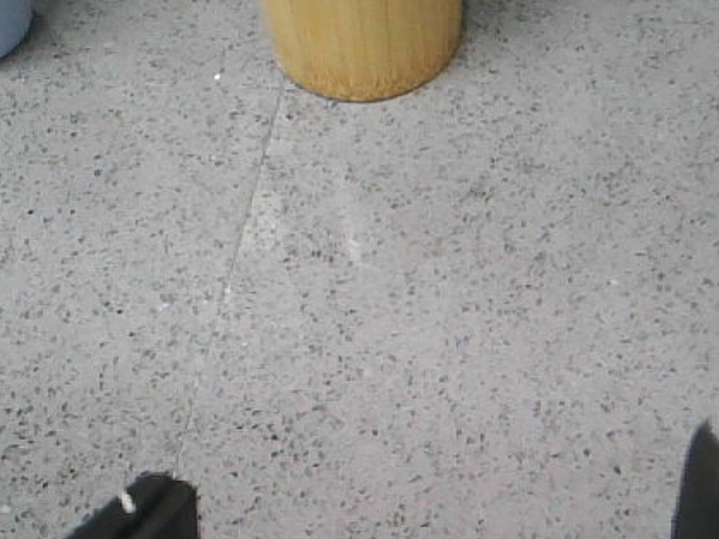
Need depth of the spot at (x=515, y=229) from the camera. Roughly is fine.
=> Approximately 30 cm.
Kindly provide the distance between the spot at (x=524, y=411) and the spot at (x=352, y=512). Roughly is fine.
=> Around 6 cm, point to point.
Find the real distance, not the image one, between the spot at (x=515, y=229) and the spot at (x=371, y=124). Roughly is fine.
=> approx 7 cm
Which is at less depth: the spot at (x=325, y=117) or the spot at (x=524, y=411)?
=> The spot at (x=524, y=411) is nearer the lens.
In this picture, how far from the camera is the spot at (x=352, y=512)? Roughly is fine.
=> Roughly 26 cm from the viewpoint.
